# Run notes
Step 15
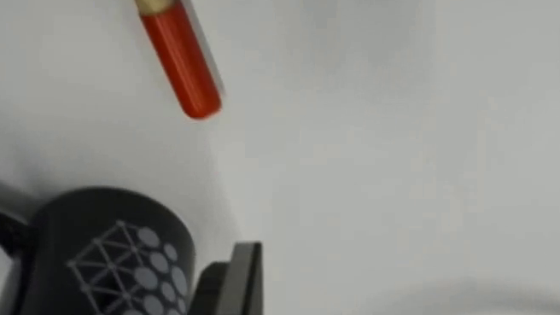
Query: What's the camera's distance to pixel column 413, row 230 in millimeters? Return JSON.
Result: {"answer_mm": 317}
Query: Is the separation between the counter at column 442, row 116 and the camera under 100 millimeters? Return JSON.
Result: {"answer": false}
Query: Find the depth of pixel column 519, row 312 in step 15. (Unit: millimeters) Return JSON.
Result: {"answer_mm": 360}
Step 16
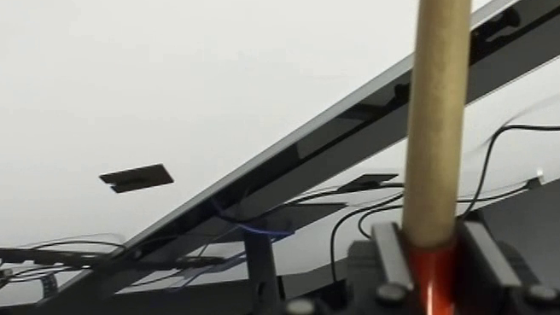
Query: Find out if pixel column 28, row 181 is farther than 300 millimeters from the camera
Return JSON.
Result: {"answer": true}
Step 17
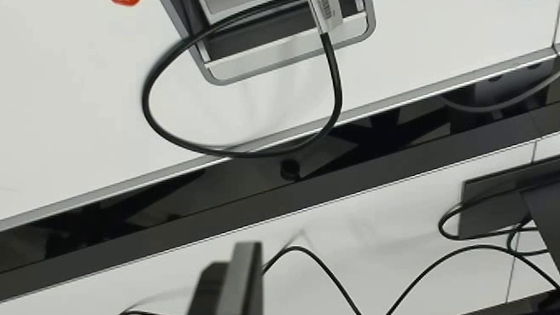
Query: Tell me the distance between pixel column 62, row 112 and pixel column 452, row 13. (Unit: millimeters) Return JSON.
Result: {"answer_mm": 368}
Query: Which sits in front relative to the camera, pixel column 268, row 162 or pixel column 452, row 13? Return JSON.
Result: {"answer": "pixel column 452, row 13"}
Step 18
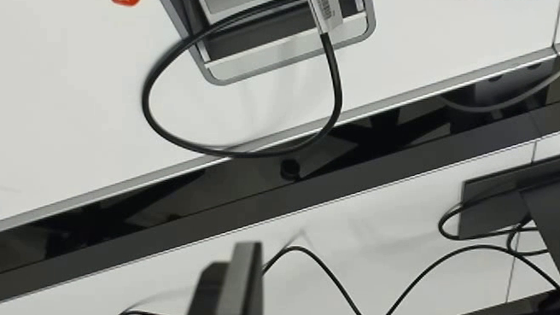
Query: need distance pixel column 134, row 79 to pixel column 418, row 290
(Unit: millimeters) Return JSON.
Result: {"answer_mm": 785}
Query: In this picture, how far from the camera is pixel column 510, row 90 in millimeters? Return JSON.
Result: {"answer_mm": 761}
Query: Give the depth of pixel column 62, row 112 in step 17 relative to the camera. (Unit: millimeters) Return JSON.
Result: {"answer_mm": 585}
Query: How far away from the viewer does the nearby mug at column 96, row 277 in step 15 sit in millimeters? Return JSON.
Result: {"answer_mm": 246}
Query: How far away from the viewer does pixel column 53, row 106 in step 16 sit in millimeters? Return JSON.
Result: {"answer_mm": 558}
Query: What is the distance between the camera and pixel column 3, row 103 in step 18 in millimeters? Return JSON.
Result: {"answer_mm": 560}
